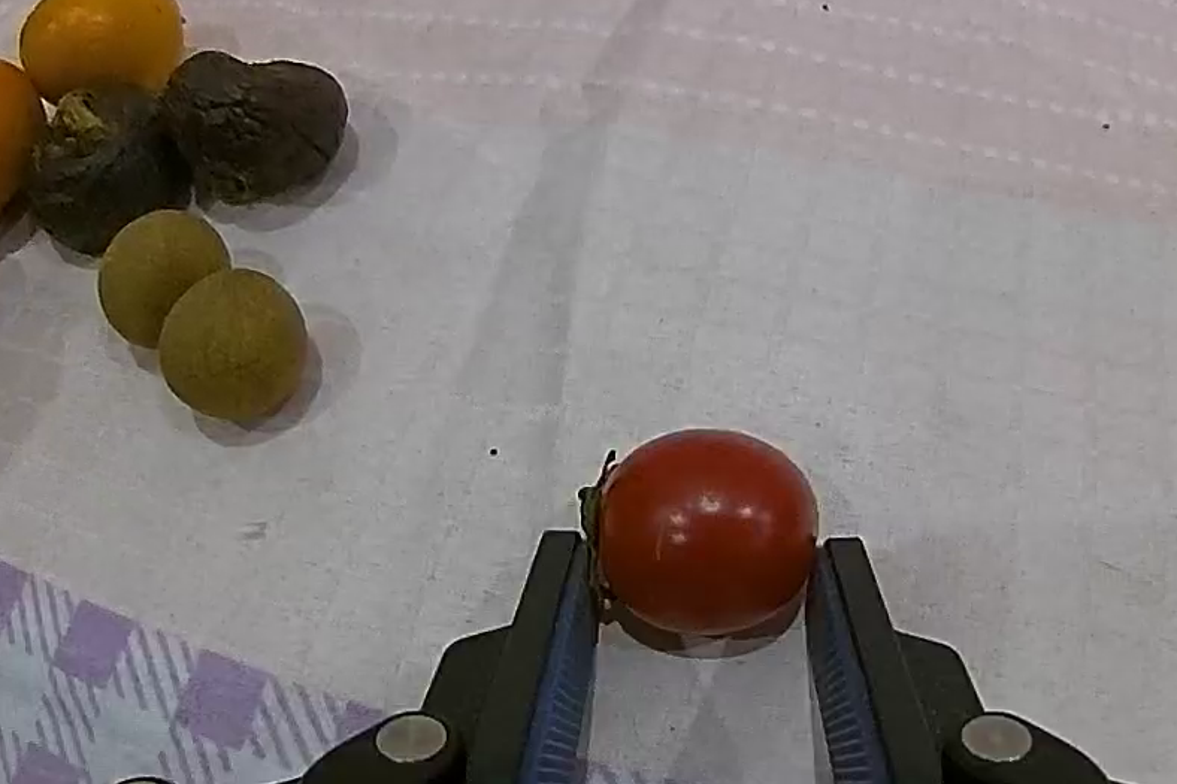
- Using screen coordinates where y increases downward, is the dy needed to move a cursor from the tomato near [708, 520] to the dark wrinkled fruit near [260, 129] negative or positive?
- Negative
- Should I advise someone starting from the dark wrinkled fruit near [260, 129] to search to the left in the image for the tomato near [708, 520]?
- No
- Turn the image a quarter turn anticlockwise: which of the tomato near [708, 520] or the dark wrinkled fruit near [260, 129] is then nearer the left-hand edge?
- The dark wrinkled fruit
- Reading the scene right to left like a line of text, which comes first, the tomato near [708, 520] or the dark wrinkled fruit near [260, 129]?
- The tomato
